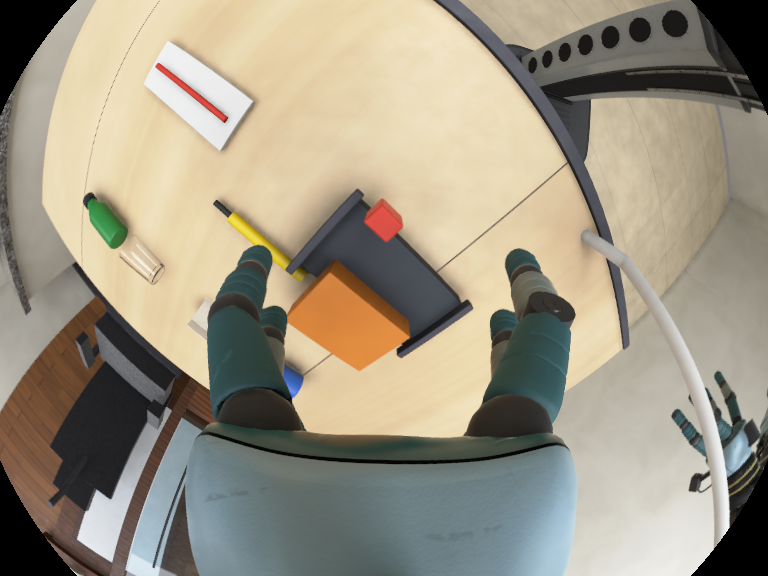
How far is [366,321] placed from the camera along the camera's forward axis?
0.908 feet

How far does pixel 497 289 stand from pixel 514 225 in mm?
90

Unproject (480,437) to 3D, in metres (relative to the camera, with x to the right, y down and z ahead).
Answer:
(0.017, 0.027, 0.038)

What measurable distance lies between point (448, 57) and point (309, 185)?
0.205m

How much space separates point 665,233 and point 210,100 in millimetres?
2337

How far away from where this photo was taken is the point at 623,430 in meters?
1.002

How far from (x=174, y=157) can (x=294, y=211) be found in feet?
0.646

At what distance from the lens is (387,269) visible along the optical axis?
0.919ft

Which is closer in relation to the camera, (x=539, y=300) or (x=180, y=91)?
(x=539, y=300)

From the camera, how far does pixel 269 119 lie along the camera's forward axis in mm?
211

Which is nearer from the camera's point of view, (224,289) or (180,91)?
(224,289)

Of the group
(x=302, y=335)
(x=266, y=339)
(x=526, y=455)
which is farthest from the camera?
(x=302, y=335)

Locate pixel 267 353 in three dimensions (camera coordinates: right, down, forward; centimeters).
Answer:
(-3.0, 1.7, 5.8)

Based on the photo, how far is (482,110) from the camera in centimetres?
20.4

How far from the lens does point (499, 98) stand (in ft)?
0.638

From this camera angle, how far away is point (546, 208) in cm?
25.5

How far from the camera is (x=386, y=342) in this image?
0.293 meters

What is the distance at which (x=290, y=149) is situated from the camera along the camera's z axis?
230 millimetres

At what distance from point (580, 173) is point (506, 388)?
31.7 cm

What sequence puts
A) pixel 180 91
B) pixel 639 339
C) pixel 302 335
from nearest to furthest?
pixel 180 91 < pixel 302 335 < pixel 639 339

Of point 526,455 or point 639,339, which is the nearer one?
point 526,455

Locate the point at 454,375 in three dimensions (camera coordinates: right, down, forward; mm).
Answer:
(121, 151, 408)

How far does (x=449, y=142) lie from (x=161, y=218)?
400 mm
